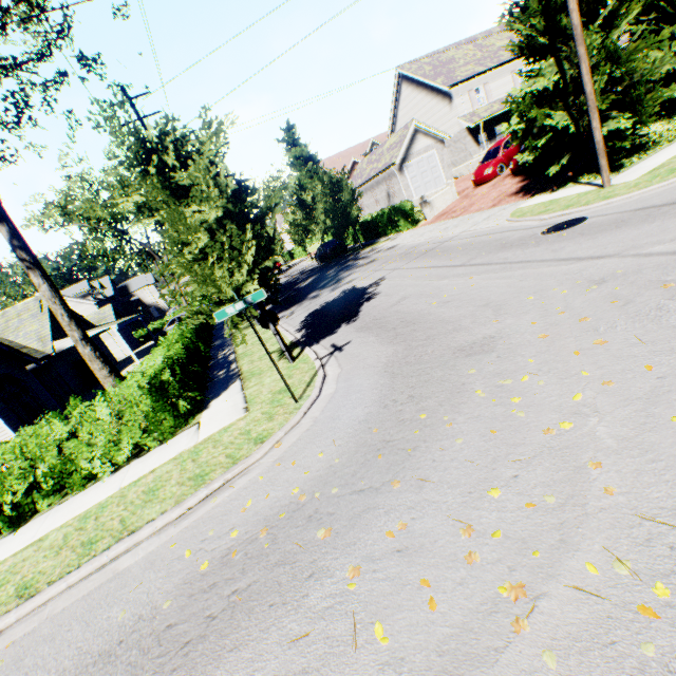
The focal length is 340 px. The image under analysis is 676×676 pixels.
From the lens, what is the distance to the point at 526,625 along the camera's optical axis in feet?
7.37

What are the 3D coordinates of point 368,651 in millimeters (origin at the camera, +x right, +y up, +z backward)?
(225, -2340, -2525)

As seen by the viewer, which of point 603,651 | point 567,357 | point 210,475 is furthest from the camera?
point 210,475

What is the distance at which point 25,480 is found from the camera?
23.7 feet

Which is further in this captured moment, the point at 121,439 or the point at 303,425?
the point at 121,439

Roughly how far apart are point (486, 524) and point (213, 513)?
3.76 m

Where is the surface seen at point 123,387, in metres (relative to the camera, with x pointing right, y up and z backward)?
(-4.81, -1.10, -7.57)

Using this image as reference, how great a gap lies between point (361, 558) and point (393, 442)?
156 cm

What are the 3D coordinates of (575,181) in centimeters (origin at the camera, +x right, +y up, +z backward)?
(964, 638, -1374)

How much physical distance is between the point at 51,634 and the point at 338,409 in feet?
15.3

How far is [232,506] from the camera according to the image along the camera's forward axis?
484cm

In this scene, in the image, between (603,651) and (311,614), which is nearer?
(603,651)

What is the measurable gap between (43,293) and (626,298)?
16.5m

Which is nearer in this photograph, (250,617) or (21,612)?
(250,617)

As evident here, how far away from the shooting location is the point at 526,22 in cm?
1172

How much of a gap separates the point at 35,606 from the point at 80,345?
33.7ft

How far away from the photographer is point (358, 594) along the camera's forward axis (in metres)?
2.93

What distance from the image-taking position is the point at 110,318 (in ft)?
123

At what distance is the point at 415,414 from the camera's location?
4.82 metres

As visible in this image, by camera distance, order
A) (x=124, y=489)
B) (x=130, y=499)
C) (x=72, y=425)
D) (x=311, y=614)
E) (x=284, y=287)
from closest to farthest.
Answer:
(x=311, y=614)
(x=130, y=499)
(x=124, y=489)
(x=72, y=425)
(x=284, y=287)

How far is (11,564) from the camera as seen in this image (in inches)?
237

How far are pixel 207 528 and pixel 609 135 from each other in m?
18.1

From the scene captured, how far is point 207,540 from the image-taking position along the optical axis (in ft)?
14.6
